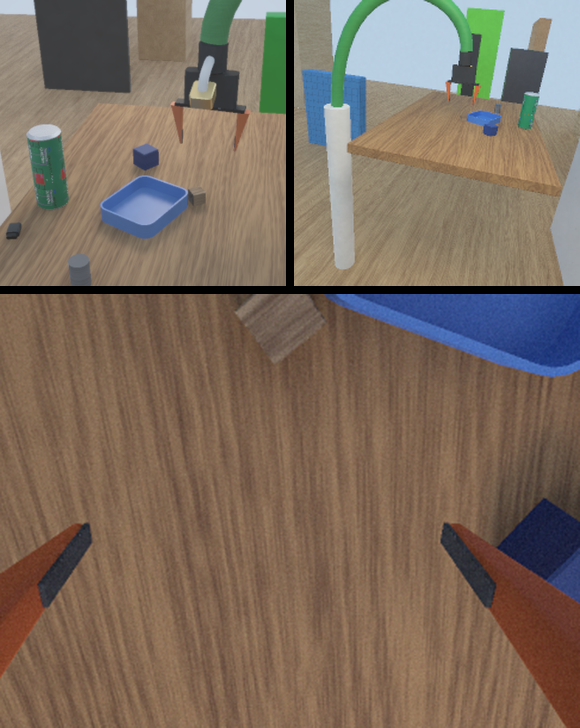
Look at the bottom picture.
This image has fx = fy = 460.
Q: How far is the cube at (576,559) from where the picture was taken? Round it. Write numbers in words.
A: Eighteen centimetres
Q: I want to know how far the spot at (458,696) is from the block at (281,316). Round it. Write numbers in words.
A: Twenty-one centimetres
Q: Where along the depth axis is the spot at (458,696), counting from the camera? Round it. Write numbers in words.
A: Twenty-five centimetres
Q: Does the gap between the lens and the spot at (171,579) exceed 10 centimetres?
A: Yes
